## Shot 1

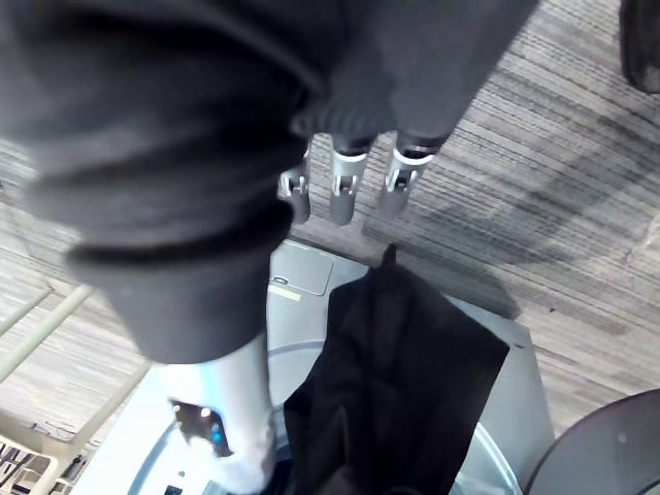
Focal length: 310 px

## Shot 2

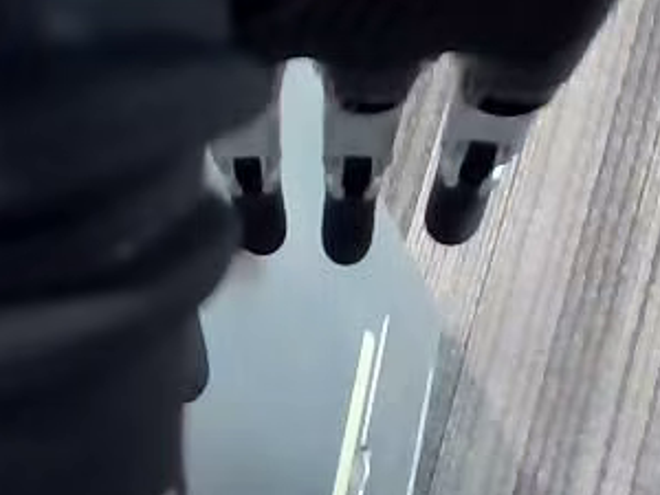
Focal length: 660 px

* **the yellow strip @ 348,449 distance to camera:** 9.4 in.
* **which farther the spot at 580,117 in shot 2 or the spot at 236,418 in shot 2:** The spot at 580,117 in shot 2.
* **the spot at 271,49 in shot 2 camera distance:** 2.4 in.
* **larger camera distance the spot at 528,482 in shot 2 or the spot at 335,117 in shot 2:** The spot at 528,482 in shot 2.
